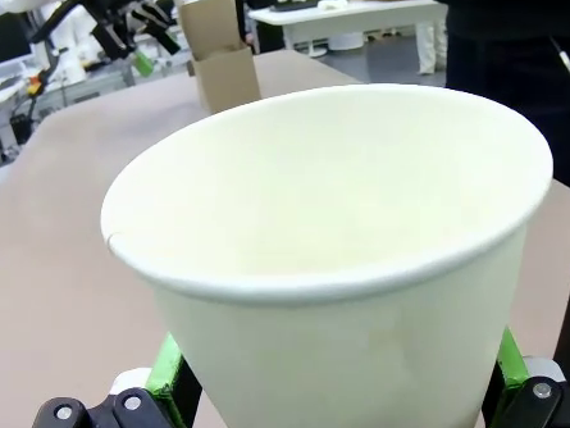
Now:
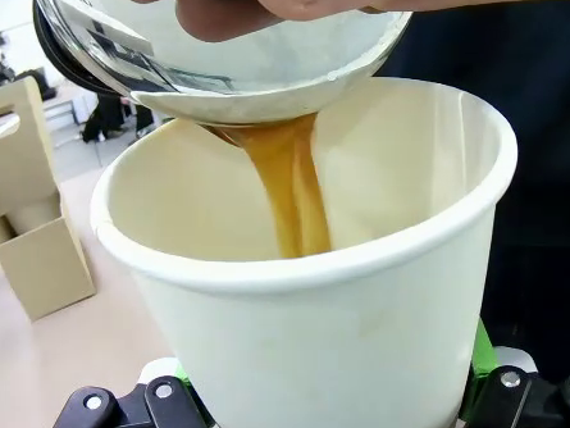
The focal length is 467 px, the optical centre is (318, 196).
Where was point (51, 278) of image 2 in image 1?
[234, 88]
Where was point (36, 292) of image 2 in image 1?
[221, 97]
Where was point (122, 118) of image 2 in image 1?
hidden
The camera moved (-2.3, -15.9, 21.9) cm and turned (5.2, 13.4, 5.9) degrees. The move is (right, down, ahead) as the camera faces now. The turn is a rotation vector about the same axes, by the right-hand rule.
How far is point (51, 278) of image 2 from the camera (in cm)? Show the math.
In image 1: (234, 88)
Lens distortion: too large to triangulate
Estimated depth ≈ 40.8 cm
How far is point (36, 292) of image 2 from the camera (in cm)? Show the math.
In image 1: (221, 97)
Lens distortion: too large to triangulate
Estimated depth ≈ 40.2 cm
